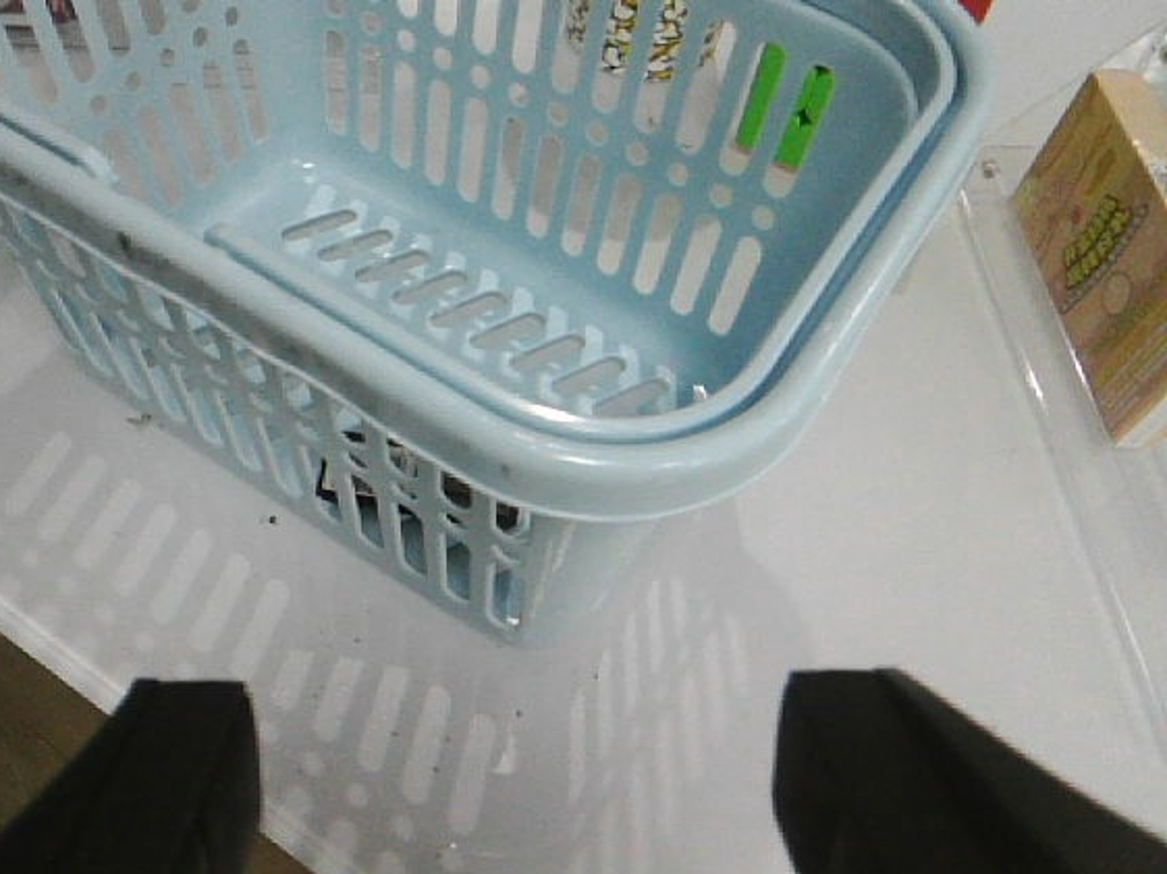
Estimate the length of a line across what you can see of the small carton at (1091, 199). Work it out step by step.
Real span ~ 14.5 cm
Endpoints: (1091, 77), (1091, 393)
Span in the image = 393 - 77 = 316 px
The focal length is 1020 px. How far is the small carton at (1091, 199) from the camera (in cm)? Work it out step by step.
Depth = focal length * real span / span in the image = 1020 * 14.5 / 316 = 46.8 cm
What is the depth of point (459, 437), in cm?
22.3
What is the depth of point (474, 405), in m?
0.222
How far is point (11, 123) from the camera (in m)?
0.263
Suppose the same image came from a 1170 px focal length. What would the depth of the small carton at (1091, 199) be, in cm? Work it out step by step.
Depth = focal length * real span / span in the image = 1170 * 14.5 / 316 = 53.7 cm
